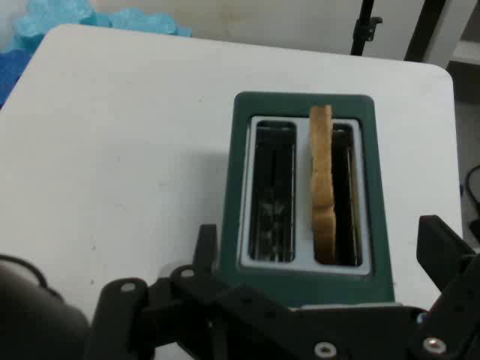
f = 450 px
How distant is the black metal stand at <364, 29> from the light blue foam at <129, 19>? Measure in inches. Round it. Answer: That's roughly 22 inches.
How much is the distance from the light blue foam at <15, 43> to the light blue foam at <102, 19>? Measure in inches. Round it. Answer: I get 8 inches.
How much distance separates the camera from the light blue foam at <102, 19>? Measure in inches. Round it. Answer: Roughly 43 inches from the viewpoint.
